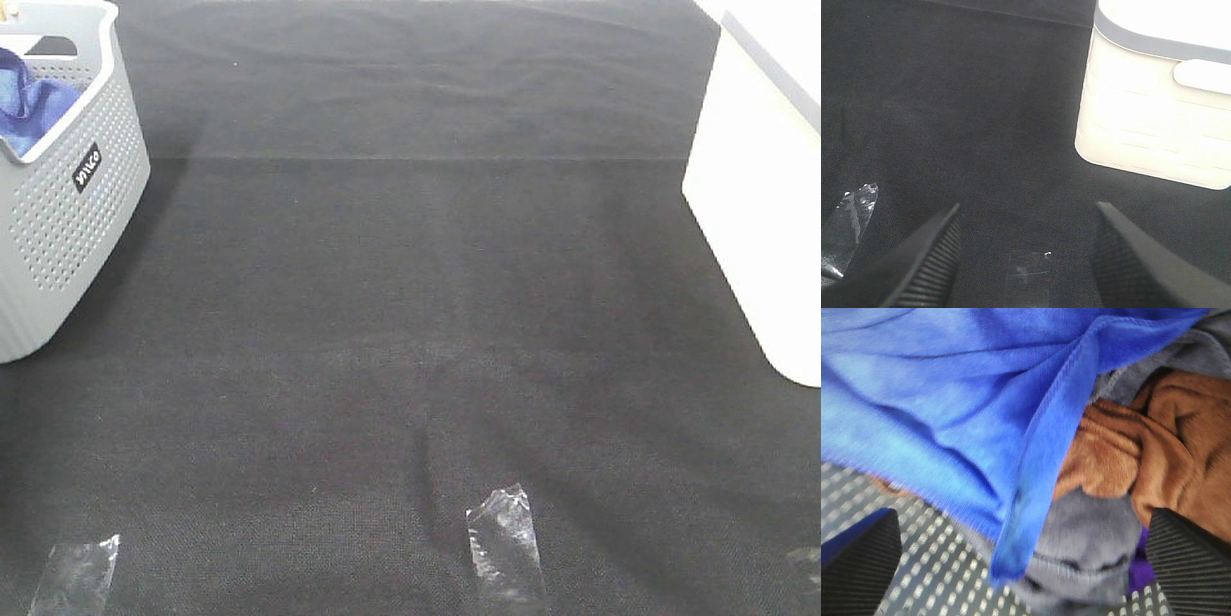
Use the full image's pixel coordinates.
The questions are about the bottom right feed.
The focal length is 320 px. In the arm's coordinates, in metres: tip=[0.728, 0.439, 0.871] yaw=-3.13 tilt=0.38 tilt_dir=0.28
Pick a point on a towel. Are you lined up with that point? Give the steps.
Towel: at (948, 404)
Where the gripper would land: (1071, 446)
Offset right in the picture ≈ -0.069 m
Offset up in the picture ≈ 0.023 m
Picture right, in the arm's axes = (cos(yaw), sin(yaw)) = (cos(-3.13), sin(-3.13)) = (-1.000, -0.012)
Picture up, in the arm's axes = (-sin(yaw), cos(yaw)) = (0.012, -1.000)
Move = offset right × picture right + offset up × picture up = -0.069 × (-1.000, -0.012) + 0.023 × (0.012, -1.000) = (0.069, -0.022) m
New position = tip + move = (0.728, 0.439) + (0.069, -0.022) = (0.797, 0.417) m
Distance to move = √(0.069² + (-0.022)²) = 0.072 m
Lined up (within 0.02 m)? 0.072 ≥ 0.02, so no
